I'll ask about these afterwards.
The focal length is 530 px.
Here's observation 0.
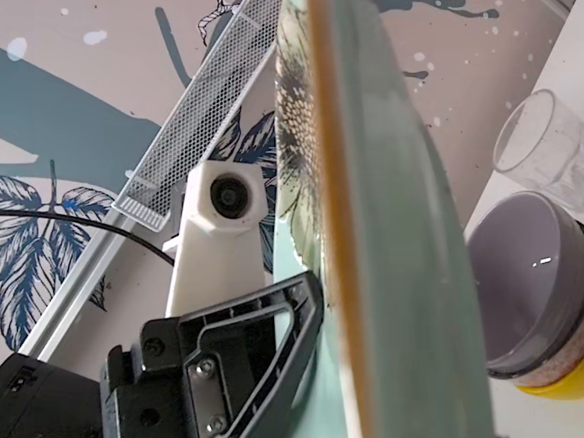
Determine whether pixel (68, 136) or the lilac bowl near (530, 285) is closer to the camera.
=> lilac bowl near (530, 285)
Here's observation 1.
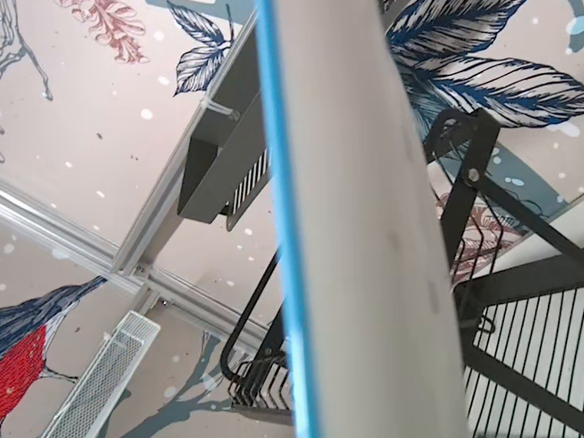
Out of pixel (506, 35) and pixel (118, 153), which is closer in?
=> pixel (506, 35)
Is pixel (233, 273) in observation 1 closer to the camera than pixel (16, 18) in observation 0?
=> Nope.
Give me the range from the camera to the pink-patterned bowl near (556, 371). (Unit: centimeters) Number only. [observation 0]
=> 29.9
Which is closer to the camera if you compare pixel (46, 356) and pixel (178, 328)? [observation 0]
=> pixel (178, 328)
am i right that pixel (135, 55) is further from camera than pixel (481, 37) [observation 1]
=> Yep.
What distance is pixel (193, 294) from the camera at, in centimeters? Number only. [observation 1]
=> 105.9
